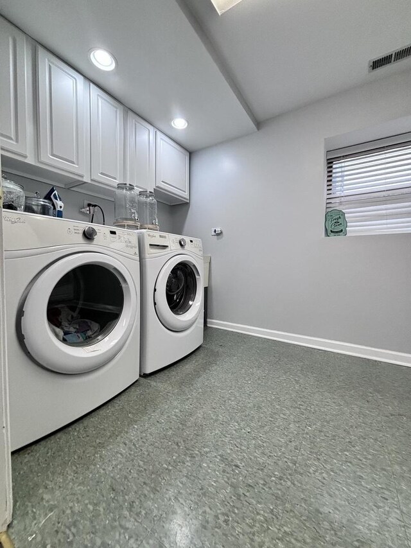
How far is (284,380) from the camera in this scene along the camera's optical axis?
4.25ft

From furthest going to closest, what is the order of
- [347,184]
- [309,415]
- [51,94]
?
1. [347,184]
2. [51,94]
3. [309,415]

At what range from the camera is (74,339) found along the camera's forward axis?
101cm

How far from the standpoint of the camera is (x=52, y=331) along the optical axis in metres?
0.88

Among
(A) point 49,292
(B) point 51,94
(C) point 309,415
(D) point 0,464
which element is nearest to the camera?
(D) point 0,464

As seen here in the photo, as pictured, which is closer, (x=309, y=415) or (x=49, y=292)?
(x=49, y=292)

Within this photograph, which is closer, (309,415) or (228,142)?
(309,415)

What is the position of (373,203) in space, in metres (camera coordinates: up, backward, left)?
(0.61, -1.84, -1.46)

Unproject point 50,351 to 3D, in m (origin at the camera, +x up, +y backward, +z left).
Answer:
(-0.30, -0.81, 0.60)

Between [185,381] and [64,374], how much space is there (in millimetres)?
652

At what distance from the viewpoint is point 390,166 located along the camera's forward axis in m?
1.78

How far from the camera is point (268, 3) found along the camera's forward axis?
1.11 m

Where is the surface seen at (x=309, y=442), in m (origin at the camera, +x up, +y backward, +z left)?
(-0.68, -0.85, -0.42)

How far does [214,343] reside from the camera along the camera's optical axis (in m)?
1.88

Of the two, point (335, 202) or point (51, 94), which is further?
point (335, 202)

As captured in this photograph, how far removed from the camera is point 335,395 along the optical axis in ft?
3.77

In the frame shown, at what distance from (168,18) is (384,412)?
7.41ft

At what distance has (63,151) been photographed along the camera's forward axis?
1354 mm

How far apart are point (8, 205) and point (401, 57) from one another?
2.54 m

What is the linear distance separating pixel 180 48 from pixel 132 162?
0.80 meters

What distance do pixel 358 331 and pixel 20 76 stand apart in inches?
109

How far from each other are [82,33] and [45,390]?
1.83m

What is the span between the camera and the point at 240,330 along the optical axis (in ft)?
7.18
